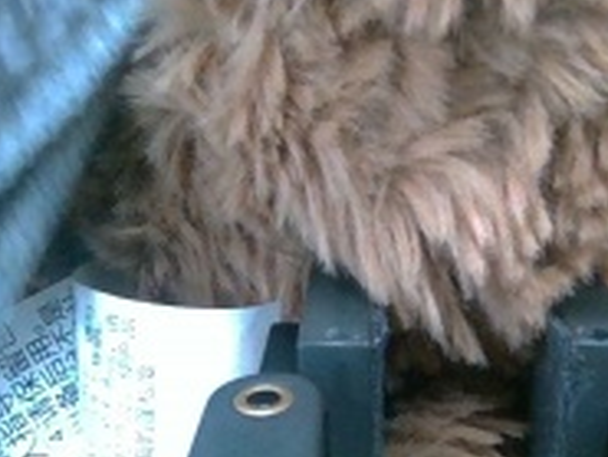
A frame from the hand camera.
Q: Estimate how far point (517, 251) lies from point (304, 274) in the physical scene. Use centimetres.
A: 2.7 cm
Q: camera to point (366, 8) distance pls
Use centimetres.
A: 7.7 cm
Q: I want to know how far point (576, 21) is from point (333, 412). Use centimetres.
A: 5.0 cm
Q: Let me know the depth of point (576, 21). Use centimetres.
A: 7.4 cm
Q: the depth at point (517, 251), in centimetres?
A: 7.8 cm
Q: Along the viewing direction, how far away is point (333, 412), in centimetres?
A: 7.7 cm
